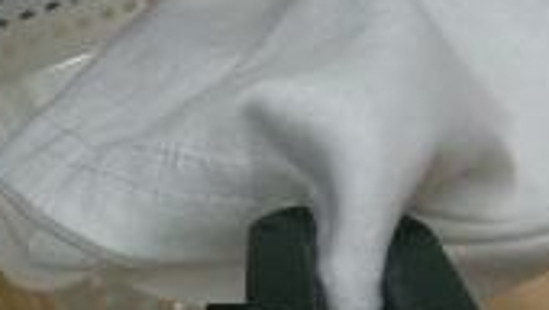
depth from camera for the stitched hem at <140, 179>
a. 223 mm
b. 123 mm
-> b
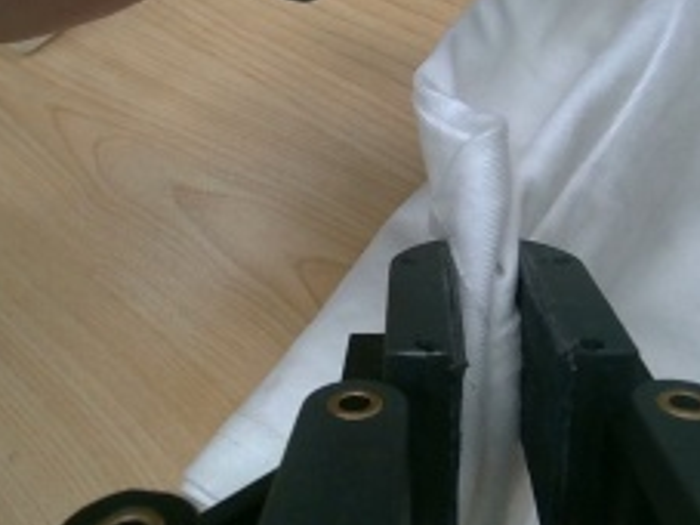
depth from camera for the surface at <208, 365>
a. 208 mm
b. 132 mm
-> a
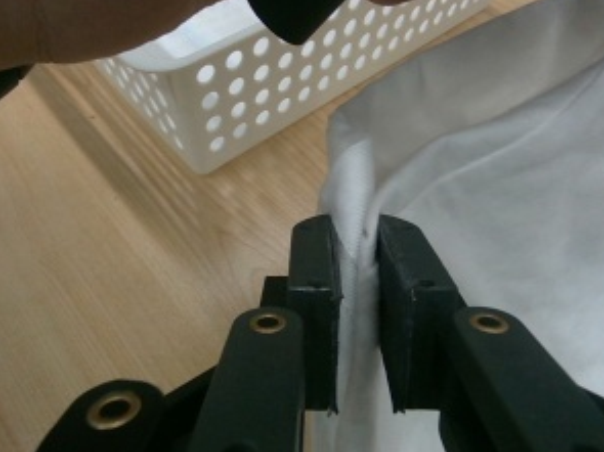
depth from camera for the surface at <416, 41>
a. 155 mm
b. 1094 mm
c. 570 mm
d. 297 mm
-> d
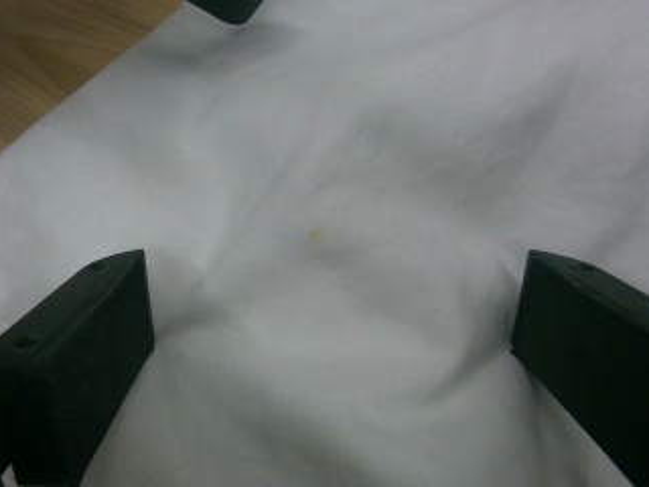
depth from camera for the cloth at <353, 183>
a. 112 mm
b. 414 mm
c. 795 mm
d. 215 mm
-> a
